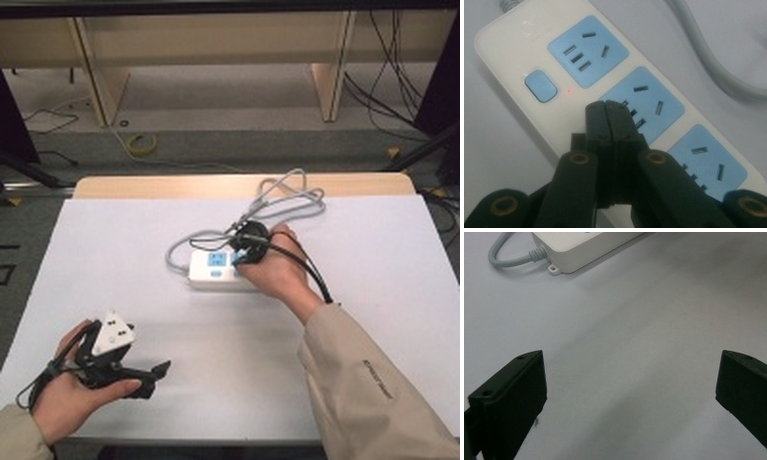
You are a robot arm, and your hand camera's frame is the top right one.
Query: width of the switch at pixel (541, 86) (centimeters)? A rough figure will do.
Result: 1 cm
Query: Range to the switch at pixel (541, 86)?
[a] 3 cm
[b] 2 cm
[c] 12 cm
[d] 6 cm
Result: c
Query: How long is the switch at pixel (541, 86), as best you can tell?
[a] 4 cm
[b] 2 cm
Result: b
